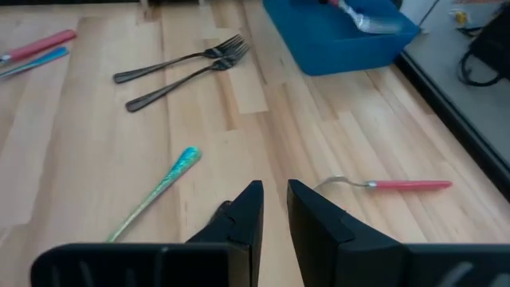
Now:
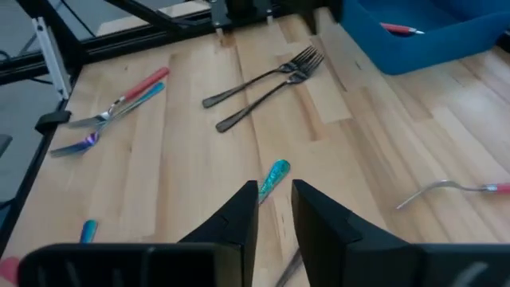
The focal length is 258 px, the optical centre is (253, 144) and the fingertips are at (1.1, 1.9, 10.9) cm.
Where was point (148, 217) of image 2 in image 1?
[24, 203]
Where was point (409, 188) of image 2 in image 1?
[309, 182]
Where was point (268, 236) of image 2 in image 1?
[168, 225]
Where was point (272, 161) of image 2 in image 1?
[183, 147]
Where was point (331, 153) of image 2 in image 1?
[244, 144]
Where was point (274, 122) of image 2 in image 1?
[191, 107]
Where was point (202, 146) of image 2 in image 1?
[106, 125]
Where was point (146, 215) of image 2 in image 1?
[21, 201]
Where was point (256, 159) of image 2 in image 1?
[166, 144]
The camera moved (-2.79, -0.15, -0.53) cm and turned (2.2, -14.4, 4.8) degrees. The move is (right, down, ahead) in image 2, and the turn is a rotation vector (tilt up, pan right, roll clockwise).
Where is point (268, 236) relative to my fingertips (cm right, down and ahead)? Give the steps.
Match in image 1: (168, 225)
Lens distortion: small
With the camera's turn undone = (168, 225) rotated by (-2.2, 14.4, -4.8) degrees = (242, 236)
Shift in x = 242 - 268 = -26 px
Pixels from centre = 242 - 253 = -11 px
Depth = (focal length * move right - pixels from centre * move ahead) / shift = (258 * (-2.79) - (-11) * (-0.53)) / (-26) = (-719.82 - 5.83) / (-26) = -725.65 / (-26) = 27.9 cm
Right of the camera = (x - centre x) * depth / focal length = (268 - 253) * 27.9 / 258 = 1.6 cm
Down from the camera = (y - centre y) * depth / focal length = (236 - 144) * 27.9 / 258 = 9.9 cm
Offset = (right, down, depth) - fingertips = (1.6, 9.9, 27.9) - (1.1, 1.9, 10.9) = (0.5, 8.0, 17.0) cm
Is that point where the fingertips would close? no
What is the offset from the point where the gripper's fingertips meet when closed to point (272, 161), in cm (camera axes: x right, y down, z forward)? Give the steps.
Match in image 1: (183, 147)
Lens distortion: small
With the camera's turn undone = (183, 147) rotated by (-2.2, 14.4, -4.8) degrees = (250, 160)
Shift in x = 250 - 272 = -22 px
Pixels from centre = 250 - 253 = -3 px
Depth = (focal length * move right - pixels from centre * move ahead) / shift = (258 * (-2.79) - (-3) * (-0.53)) / (-22) = (-719.82 - 1.59) / (-22) = -721.41 / (-22) = 32.8 cm
Right of the camera = (x - centre x) * depth / focal length = (272 - 253) * 32.8 / 258 = 2.4 cm
Down from the camera = (y - centre y) * depth / focal length = (161 - 144) * 32.8 / 258 = 2.2 cm
Offset = (right, down, depth) - fingertips = (2.4, 2.2, 32.8) - (1.1, 1.9, 10.9) = (1.3, 0.3, 21.9) cm
Is that point where the fingertips would close? no
